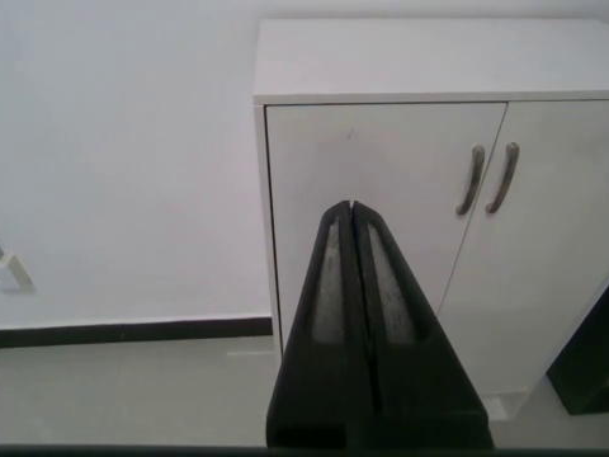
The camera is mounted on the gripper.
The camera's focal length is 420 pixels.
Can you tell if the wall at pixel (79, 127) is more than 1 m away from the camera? No
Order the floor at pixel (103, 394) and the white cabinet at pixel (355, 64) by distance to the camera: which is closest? white cabinet
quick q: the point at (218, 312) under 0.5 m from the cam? No
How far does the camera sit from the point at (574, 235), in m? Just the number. 0.513
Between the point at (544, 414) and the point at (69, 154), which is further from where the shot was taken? point at (544, 414)
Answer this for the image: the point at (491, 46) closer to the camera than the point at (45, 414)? Yes
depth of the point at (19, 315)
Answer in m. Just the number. 0.938
